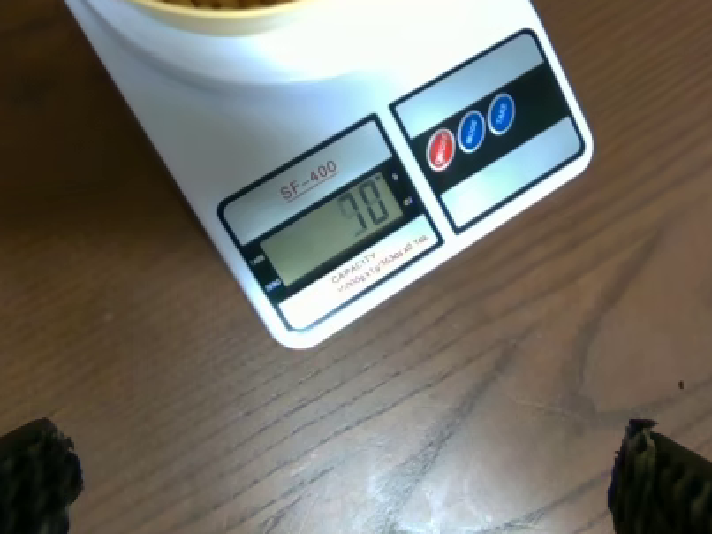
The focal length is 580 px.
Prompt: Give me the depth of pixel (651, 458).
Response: 9 centimeters

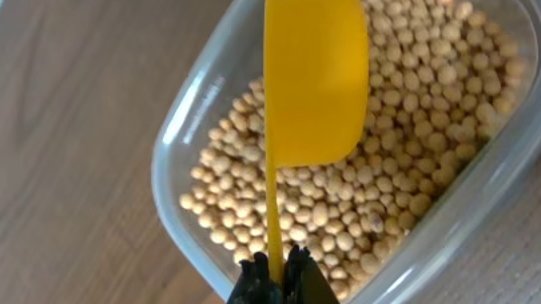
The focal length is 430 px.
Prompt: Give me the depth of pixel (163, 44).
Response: 29 centimeters

